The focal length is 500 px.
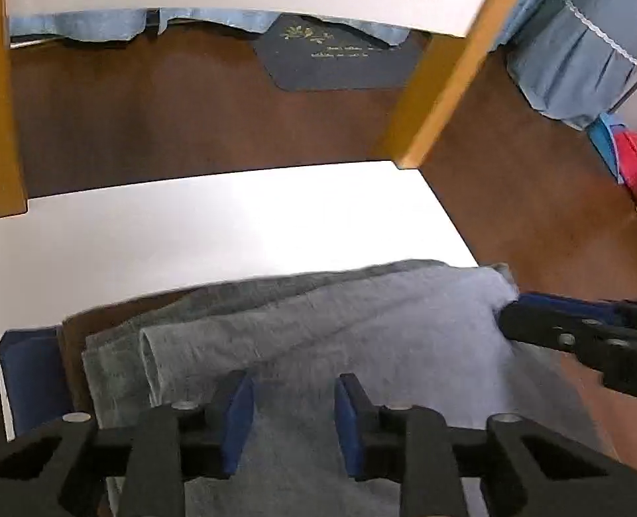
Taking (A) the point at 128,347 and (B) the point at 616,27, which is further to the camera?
(B) the point at 616,27

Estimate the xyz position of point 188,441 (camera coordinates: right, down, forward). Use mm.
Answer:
(-26, 36, 91)

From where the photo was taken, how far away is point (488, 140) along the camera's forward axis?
129.5cm

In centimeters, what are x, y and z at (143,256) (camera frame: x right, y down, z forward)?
(-11.4, -0.2, 30.7)

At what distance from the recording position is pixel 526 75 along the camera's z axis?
4.981ft

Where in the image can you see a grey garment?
(362, 315)

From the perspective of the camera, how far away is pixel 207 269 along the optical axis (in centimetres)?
31.8

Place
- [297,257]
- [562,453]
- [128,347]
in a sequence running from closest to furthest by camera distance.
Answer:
[562,453] < [128,347] < [297,257]

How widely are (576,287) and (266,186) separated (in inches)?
40.89

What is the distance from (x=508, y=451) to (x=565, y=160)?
62.48 inches

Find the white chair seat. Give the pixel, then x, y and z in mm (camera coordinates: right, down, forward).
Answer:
(197, 222), at (-84, -25, 335)

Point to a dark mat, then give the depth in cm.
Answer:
[336, 53], 119.5 cm

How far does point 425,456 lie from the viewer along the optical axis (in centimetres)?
8.0

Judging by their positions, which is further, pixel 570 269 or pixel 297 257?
pixel 570 269

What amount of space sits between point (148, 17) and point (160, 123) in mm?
299

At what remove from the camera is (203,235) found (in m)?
0.332

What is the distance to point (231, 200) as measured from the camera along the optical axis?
0.356 m

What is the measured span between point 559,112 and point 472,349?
161.4 centimetres

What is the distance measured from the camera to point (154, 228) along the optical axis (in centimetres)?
32.1

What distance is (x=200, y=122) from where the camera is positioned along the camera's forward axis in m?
0.911
